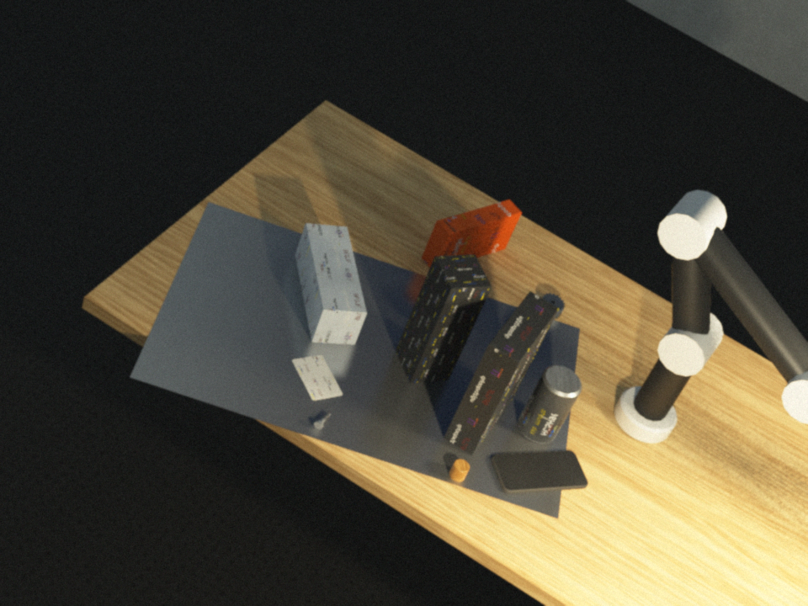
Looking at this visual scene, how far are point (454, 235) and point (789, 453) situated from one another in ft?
2.244

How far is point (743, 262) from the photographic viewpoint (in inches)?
84.09

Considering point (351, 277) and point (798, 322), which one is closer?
point (351, 277)

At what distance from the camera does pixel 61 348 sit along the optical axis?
9.998ft

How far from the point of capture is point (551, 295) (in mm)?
2532

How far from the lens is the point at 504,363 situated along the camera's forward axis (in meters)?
2.105

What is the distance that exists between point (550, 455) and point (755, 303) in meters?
0.408

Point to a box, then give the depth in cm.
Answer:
(330,284), 230.5 cm

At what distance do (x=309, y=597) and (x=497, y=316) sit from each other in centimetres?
71.7

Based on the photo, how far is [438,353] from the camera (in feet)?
7.468

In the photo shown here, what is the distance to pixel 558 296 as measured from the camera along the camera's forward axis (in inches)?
101.17

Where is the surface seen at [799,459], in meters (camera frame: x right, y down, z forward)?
(0.676, 0.269, 2.449)

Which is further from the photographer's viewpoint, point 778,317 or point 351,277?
point 351,277

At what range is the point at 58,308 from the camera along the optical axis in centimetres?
312.5

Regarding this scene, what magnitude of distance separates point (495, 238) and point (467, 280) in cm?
39.6

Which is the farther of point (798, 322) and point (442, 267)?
point (798, 322)

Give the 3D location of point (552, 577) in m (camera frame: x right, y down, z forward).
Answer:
(0.219, 0.406, 2.114)

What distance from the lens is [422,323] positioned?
2258 millimetres
